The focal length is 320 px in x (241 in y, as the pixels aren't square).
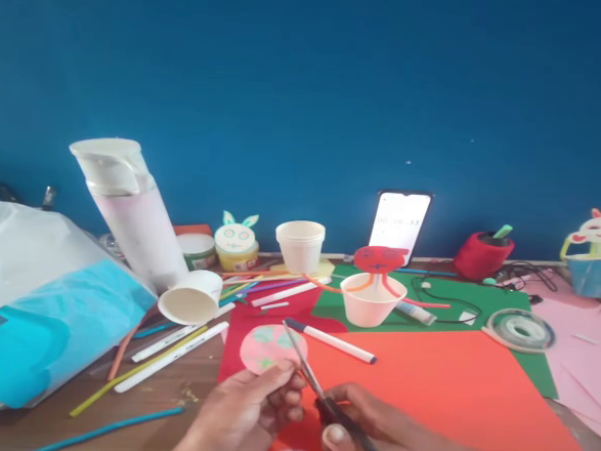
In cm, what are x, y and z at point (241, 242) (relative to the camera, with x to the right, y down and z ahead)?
(-8.8, 3.5, 48.2)

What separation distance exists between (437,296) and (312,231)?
22.3cm

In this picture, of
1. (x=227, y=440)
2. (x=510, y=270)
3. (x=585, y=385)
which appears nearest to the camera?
(x=227, y=440)

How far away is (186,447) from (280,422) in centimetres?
8.3

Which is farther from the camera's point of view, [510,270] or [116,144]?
[510,270]

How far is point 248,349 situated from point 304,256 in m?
0.23

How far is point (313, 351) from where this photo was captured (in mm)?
347

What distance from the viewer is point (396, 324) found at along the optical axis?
1.283ft

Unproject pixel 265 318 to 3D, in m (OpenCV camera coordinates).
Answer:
(-0.046, 0.161, 0.398)

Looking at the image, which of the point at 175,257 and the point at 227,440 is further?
the point at 175,257

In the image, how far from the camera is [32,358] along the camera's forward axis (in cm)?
26.0

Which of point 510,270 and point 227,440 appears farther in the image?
point 510,270

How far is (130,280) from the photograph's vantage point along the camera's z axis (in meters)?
0.37

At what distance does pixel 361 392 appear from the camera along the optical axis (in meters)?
0.23

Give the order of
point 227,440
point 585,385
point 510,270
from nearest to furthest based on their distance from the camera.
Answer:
1. point 227,440
2. point 585,385
3. point 510,270

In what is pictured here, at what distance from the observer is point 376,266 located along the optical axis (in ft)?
1.09

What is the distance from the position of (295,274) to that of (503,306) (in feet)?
1.00

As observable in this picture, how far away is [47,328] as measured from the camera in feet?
0.90

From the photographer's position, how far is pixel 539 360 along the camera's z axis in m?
0.34

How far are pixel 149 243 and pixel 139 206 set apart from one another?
0.208 feet

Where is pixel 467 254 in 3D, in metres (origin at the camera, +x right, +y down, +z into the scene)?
(0.260, 0.061, 0.487)

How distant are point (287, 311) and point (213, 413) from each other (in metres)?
0.22

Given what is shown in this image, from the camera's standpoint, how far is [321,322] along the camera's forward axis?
1.292ft
